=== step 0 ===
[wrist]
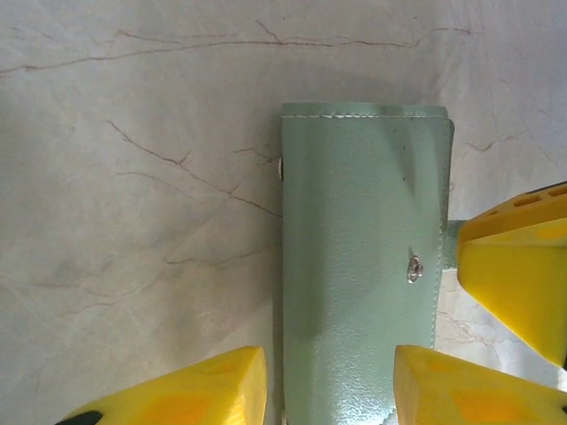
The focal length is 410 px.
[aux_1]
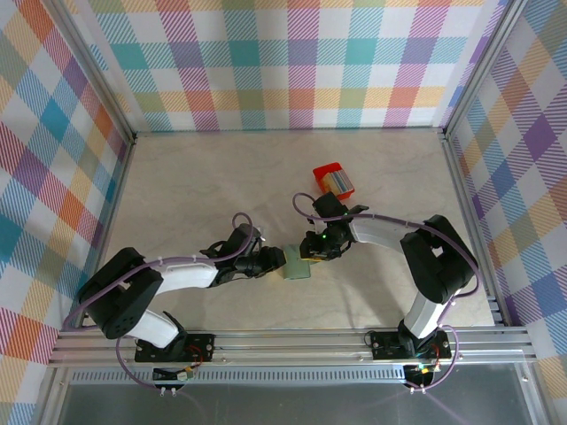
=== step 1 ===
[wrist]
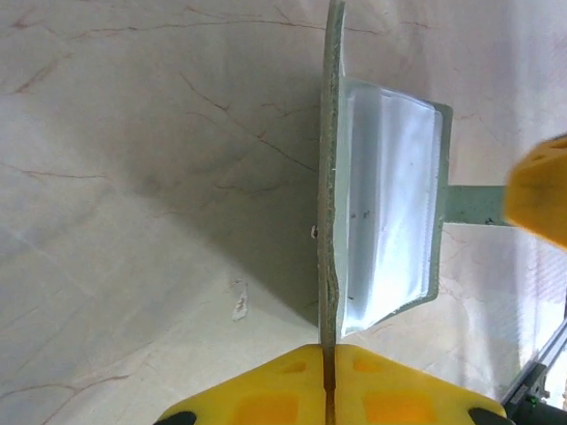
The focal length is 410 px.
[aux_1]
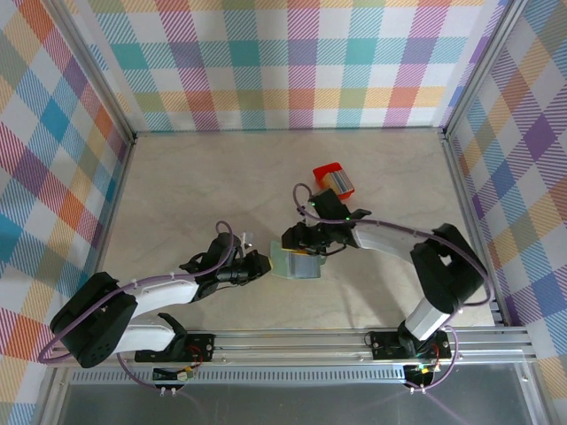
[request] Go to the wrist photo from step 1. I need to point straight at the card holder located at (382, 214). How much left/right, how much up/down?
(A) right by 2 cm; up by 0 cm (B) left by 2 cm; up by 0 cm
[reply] (A)
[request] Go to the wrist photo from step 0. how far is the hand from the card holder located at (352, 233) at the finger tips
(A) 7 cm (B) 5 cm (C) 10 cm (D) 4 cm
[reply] (D)
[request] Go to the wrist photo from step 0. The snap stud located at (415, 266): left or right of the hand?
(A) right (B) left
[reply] (A)
